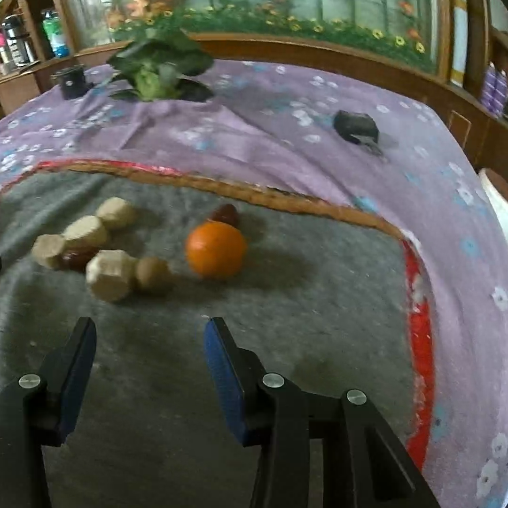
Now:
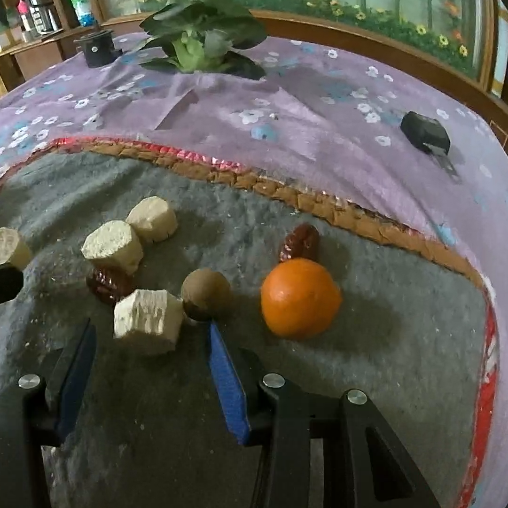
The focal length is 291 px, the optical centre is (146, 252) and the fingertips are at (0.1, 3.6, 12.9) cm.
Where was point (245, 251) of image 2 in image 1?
[182, 229]
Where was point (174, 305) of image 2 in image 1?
[128, 261]
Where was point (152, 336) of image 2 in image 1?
[112, 277]
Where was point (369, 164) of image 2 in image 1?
[290, 158]
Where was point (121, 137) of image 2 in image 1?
[92, 158]
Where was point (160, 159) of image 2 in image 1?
[120, 171]
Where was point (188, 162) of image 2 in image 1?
[142, 172]
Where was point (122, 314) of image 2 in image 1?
[91, 267]
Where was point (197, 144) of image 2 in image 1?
[150, 158]
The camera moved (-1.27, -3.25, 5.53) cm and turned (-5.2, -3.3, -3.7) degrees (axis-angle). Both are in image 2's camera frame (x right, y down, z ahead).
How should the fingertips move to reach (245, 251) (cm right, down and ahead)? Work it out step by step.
Match in image 1: (182, 229)
Lens distortion: small
With the camera's turn undone = (182, 229) rotated by (5.2, 3.3, 3.7) degrees = (202, 205)
Parallax in y = 205 - 251 = -46 px
Pixels from centre = 205 - 252 = -47 px
Depth = (focal length * move down - pixels from centre * move ahead) / parallax = (291 * (-3.25) - (-47) * 5.53) / (-46) = (-945.75 - (-259.91)) / (-46) = -685.84 / (-46) = 14.9 cm
Right of the camera ≈ 5.3 cm
Down from the camera ≈ -0.1 cm
Offset = (right, down, depth) - fingertips = (5.3, -0.1, 14.9) - (0.1, 3.6, 12.9) = (5.2, -3.7, 2.0) cm
Is that point where the fingertips would close? no
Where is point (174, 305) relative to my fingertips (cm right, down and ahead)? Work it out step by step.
Match in image 1: (128, 261)
Lens distortion: small
With the camera's turn undone = (128, 261) rotated by (5.2, 3.3, 3.7) degrees = (145, 234)
Parallax in y = 234 - 305 = -71 px
Pixels from centre = 234 - 252 = -18 px
Depth = (focal length * move down - pixels from centre * move ahead) / parallax = (291 * (-3.25) - (-18) * 5.53) / (-71) = (-945.75 - (-99.54)) / (-71) = -846.21 / (-71) = 11.9 cm
Right of the camera = (x - centre x) * depth / focal length = (174 - 146) * 11.9 / 291 = 1.1 cm
Down from the camera = (y - centre y) * depth / focal length = (305 - 252) * 11.9 / 291 = 2.2 cm
Offset = (right, down, depth) - fingertips = (1.1, 2.2, 11.9) - (0.1, 3.6, 12.9) = (1.0, -1.4, -1.0) cm
Is that point where the fingertips would close? maybe
